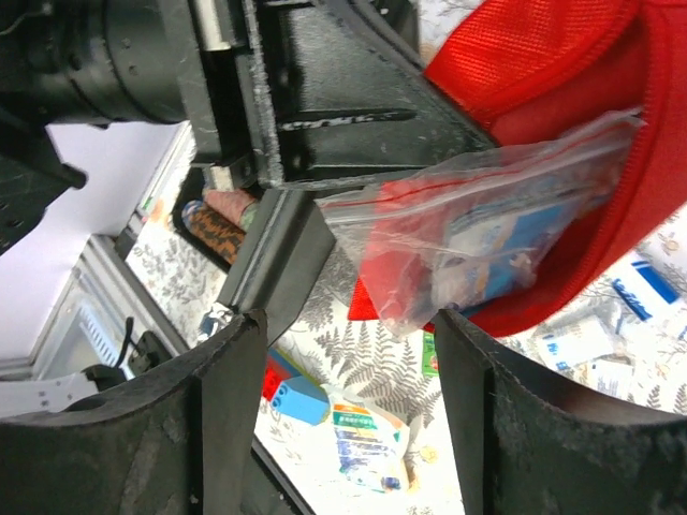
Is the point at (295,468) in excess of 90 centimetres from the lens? no
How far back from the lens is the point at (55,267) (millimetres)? I'd say 760 millimetres.
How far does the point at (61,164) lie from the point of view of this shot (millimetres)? The camera is 208 millimetres from the point at (61,164).
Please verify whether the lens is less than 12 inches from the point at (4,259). no
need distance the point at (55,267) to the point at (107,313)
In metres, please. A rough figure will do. They're about 0.13 metres apart.
